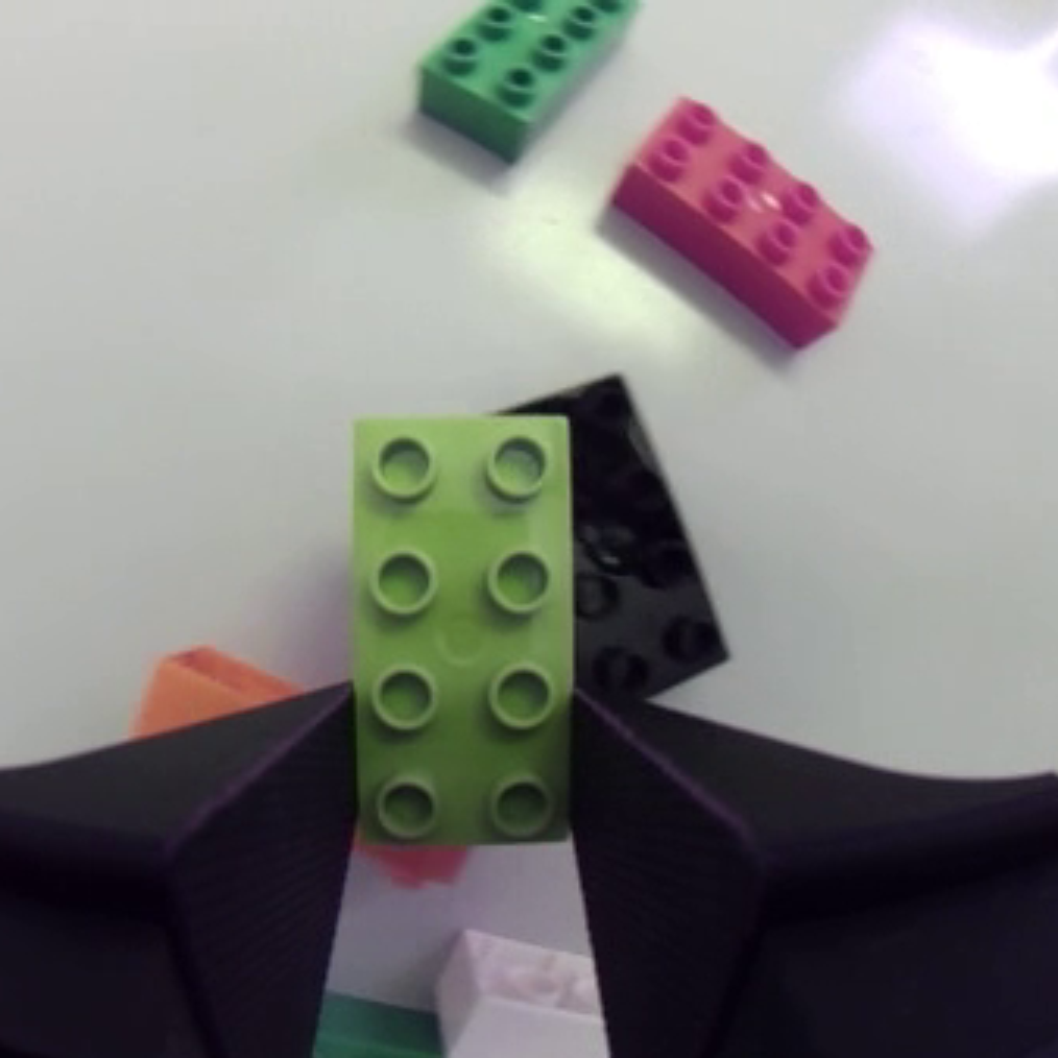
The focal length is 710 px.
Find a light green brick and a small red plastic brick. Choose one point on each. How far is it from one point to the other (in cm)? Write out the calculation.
Light green brick: pixel (461, 480), depth ≈ 10.2 cm
Small red plastic brick: pixel (702, 189), depth ≈ 14.8 cm
Gap across the image ≈ 9.0 cm
Depth gap = 14.8 - 10.2 = 4.6 cm
Distance = √(gap across the image² + depth gap²) = √(9.0² + 4.6²) = 10.1 cm
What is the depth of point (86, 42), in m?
0.158
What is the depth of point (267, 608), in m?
0.147
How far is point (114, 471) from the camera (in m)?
0.147
